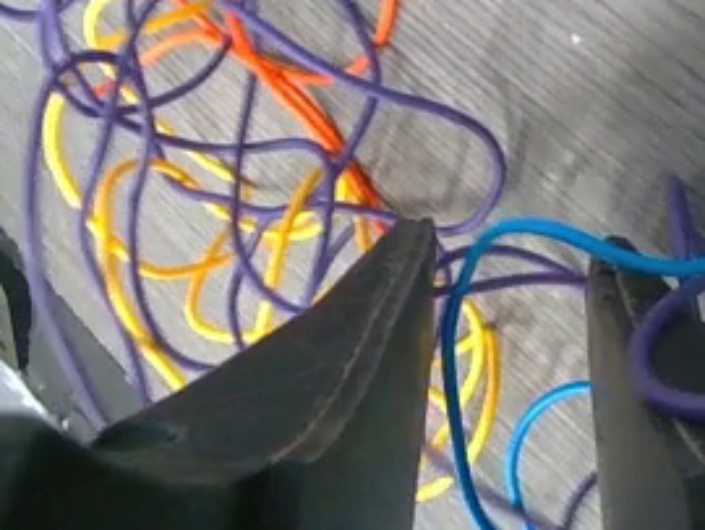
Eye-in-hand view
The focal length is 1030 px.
1. Answer this for the image: the surface at (215, 181) closer to the camera than the surface at (35, 58)?
yes
2. distance from camera to the surface at (638, 77) in metres?
Looks like 0.132 meters.
3. Based on this photo, what's the distance between the surface at (215, 181) and the surface at (630, 35) in metres?
I get 0.136 meters.
4. Identify whichever of the surface at (630, 35) and the surface at (225, 348) lies farther from the camera.
The more distant is the surface at (225, 348).
5. What's the depth of the surface at (471, 84) in this frame in metres?
About 0.159 meters from the camera.
6. Distance, the surface at (638, 77) to the surface at (225, 348) in metres?
I'd say 0.187 meters.
